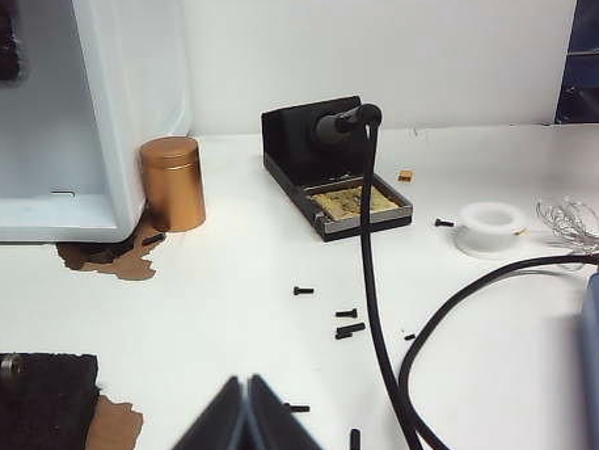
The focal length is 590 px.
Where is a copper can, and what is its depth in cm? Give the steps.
Location: (172, 183)
Edges: (167, 138), (178, 231)
Apparent size = √((178 − 167)² + (231 − 138)²) = 94 px
Real size ≈ 7.3 cm
Depth = focal length × real size / apparent size = 590 × 7.3 / 94 = 45.8 cm
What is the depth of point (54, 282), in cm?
42.4
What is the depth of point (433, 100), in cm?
66.0
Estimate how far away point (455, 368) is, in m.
0.33
